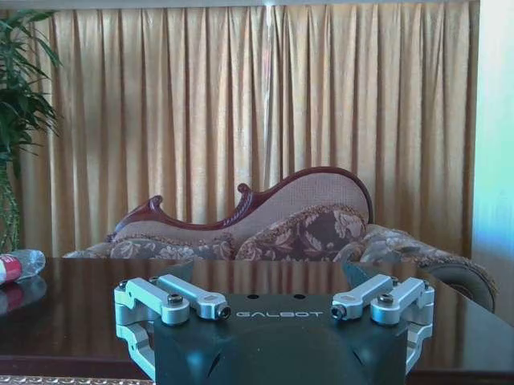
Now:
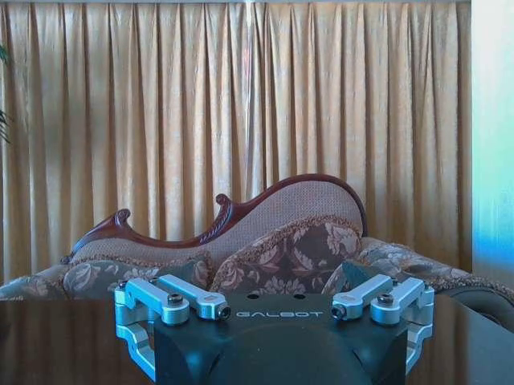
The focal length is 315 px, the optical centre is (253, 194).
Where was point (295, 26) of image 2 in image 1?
[312, 26]
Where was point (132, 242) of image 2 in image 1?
[165, 224]
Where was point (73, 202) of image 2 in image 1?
[110, 189]
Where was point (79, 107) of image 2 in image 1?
[116, 103]
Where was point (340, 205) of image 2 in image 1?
[349, 195]
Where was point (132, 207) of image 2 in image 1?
[162, 193]
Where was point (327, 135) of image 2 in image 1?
[340, 129]
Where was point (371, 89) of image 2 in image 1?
[383, 86]
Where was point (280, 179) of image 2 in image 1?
[295, 170]
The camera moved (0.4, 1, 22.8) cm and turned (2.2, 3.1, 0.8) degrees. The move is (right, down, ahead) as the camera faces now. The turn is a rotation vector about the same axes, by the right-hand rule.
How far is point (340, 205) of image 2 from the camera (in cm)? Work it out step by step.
Match in image 1: (349, 195)
Lens distortion: small
Corrected for the turn = (349, 195) rotated by (-2.2, -3.1, -0.8) degrees = (331, 206)
Disparity in x = 331 − 340 = -9 px, too small to triangulate
Depth by eye ≈ 170.6 cm
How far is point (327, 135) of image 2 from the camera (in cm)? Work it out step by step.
Match in image 1: (340, 129)
Lens distortion: small
Corrected for the turn = (340, 129) rotated by (-2.2, -3.1, -0.8) degrees = (321, 141)
Disparity in x = 321 − 327 = -6 px, too small to triangulate
Depth by eye ≈ 232.8 cm
